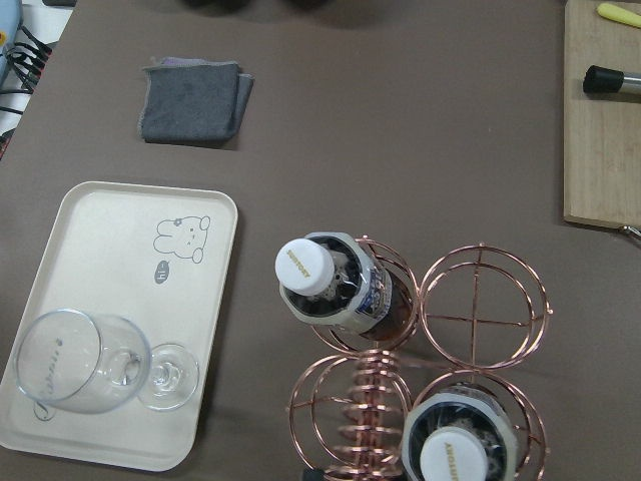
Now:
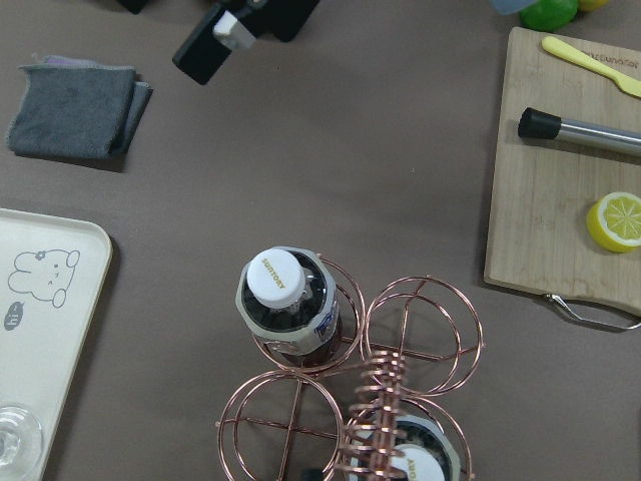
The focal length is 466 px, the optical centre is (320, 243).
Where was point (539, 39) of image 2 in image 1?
[594, 6]
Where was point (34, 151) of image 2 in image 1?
[163, 137]
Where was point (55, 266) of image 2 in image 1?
[191, 229]
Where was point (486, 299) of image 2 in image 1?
[567, 236]
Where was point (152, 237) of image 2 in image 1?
[269, 202]
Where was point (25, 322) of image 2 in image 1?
[172, 276]
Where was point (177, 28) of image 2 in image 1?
[268, 26]
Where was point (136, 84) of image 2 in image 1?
[240, 76]
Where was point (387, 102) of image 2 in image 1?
[460, 73]
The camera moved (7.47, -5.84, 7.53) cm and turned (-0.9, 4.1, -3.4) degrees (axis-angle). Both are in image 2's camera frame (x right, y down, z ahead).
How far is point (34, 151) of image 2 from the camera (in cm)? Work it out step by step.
Same point in image 1: (163, 137)
Lens distortion: small
Corrected for the turn = (163, 137) rotated by (0.9, -4.1, 3.4) degrees = (131, 116)
Parallax in x = 131 − 34 = 97 px
Pixels from centre = 131 − 320 = -189 px
Depth = (focal length × move right − pixels from centre × move ahead) / parallax = (466 × 7.47 − (-189) × 7.53) / 97 = (3481.02 − (-1423.17)) / 97 = 4904.19 / 97 = 50.6 cm
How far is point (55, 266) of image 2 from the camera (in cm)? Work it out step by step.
Same point in image 1: (191, 229)
Lens distortion: small
Corrected for the turn = (191, 229) rotated by (0.9, -4.1, 3.4) degrees = (156, 212)
Parallax in x = 156 − 55 = 101 px
Pixels from centre = 156 − 320 = -164 px
Depth = (focal length × move right − pixels from centre × move ahead) / parallax = (466 × 7.47 − (-164) × 7.53) / 101 = (3481.02 − (-1234.92)) / 101 = 4715.94 / 101 = 46.7 cm
